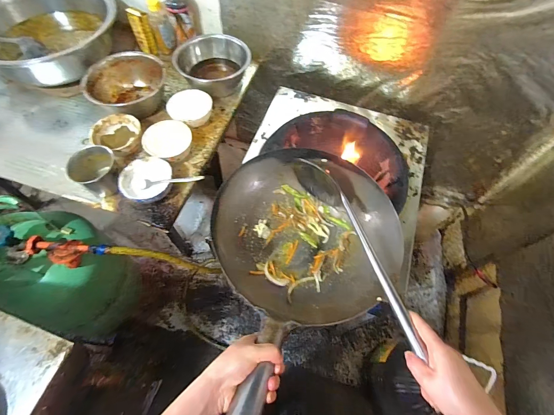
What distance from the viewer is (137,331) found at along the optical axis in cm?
116.9

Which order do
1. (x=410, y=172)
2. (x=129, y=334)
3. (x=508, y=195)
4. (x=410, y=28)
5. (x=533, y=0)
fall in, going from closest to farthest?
(x=533, y=0) < (x=410, y=28) < (x=410, y=172) < (x=508, y=195) < (x=129, y=334)

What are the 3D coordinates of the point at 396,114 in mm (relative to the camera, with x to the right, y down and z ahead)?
(373, -292, 939)

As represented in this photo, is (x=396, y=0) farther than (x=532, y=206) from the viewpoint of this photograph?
No

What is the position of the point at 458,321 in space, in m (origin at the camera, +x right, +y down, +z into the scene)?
(0.688, 0.431, 1.164)

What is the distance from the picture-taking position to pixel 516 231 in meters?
0.955

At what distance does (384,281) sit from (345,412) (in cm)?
93.3

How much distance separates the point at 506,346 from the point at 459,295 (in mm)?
336

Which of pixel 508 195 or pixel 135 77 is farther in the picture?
pixel 508 195

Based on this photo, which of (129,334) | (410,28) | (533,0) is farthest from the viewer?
(129,334)

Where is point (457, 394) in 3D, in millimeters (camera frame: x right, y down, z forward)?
(192, 199, 331)

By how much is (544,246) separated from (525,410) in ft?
1.357

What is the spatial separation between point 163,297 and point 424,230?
113.2cm

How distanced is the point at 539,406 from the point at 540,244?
0.406 meters

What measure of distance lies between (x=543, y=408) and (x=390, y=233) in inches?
22.90

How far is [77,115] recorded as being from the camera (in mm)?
829

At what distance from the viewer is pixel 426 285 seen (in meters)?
1.299

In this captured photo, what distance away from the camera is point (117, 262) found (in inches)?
40.54

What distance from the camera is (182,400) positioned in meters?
0.346

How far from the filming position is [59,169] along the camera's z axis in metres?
0.747

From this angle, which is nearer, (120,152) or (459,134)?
(120,152)

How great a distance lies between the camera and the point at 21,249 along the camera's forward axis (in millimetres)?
777

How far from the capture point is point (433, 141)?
0.995 m
